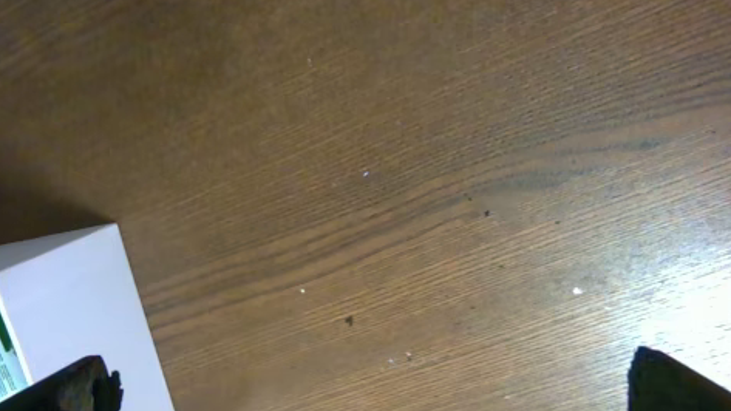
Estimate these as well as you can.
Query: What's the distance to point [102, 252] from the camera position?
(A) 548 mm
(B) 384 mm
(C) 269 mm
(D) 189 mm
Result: C
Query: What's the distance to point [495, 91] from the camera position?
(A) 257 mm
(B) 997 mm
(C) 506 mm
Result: A
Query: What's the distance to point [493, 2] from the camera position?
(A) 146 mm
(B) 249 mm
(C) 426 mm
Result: B
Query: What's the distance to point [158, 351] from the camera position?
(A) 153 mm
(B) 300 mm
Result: B
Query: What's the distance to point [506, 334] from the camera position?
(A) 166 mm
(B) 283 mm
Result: B
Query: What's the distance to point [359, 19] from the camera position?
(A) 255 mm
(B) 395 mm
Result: A
